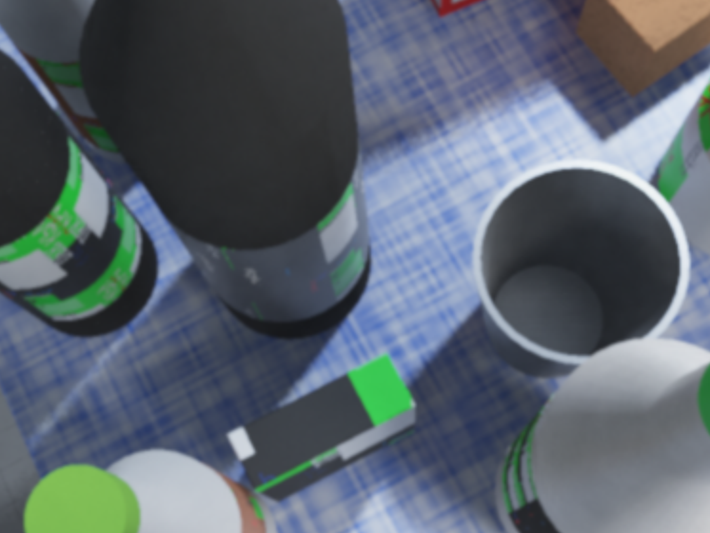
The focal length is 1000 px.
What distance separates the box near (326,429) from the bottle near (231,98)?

Roughly 18.6 centimetres.

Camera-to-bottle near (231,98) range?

Roughly 29.5 centimetres.

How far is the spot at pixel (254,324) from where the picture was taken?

Roughly 51.7 centimetres.

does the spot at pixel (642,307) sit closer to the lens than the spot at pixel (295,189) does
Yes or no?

No.

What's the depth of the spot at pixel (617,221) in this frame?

Roughly 47.0 centimetres.

